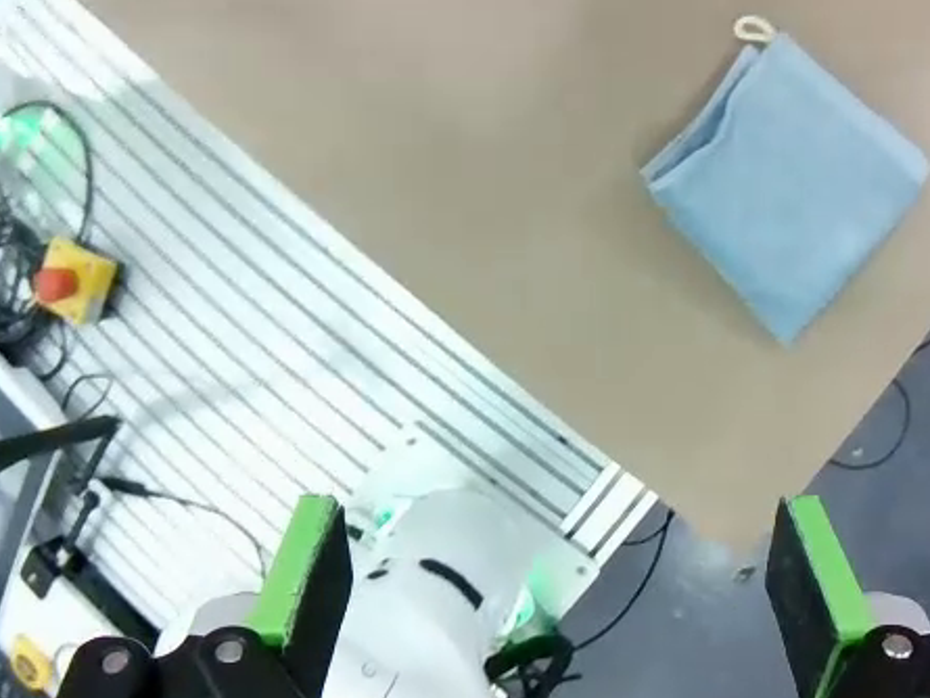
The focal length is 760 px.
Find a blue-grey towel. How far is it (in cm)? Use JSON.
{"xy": [788, 184], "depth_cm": 55.3}
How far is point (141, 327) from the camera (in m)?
0.748
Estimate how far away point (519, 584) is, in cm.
67.0
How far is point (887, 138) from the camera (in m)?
0.546
